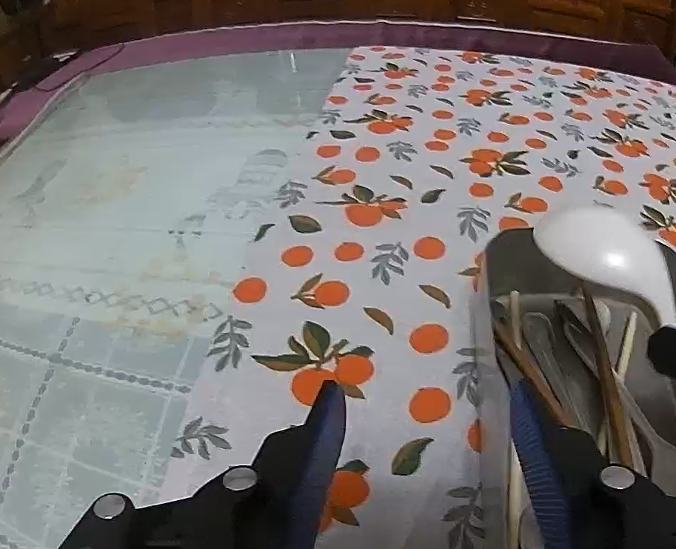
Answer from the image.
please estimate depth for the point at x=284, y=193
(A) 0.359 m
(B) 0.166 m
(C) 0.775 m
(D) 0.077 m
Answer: (A)
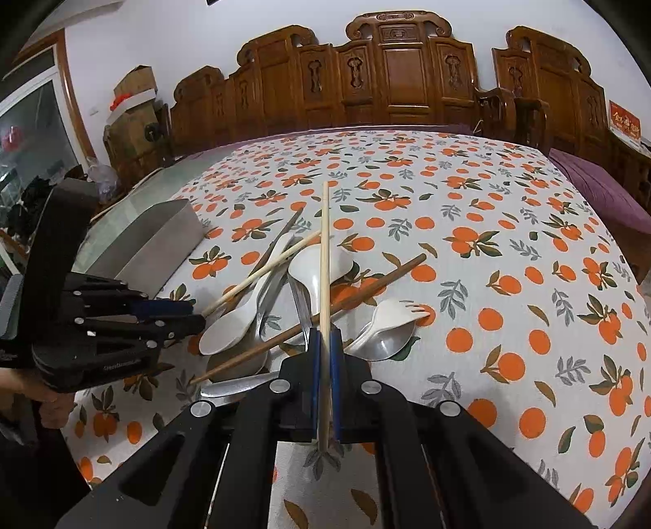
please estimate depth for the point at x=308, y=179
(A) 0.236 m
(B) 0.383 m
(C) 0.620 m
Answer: (B)
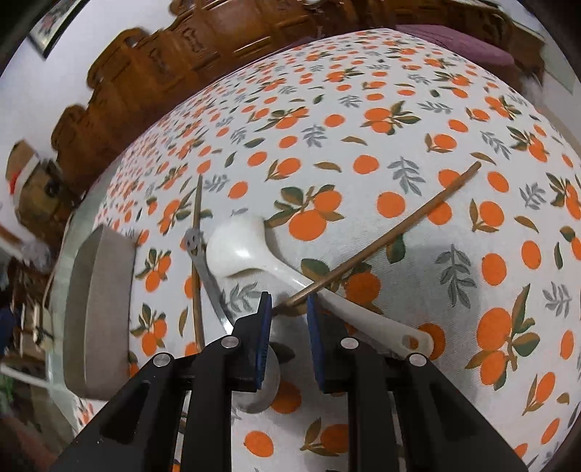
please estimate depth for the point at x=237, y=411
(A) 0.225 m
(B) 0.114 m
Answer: (B)
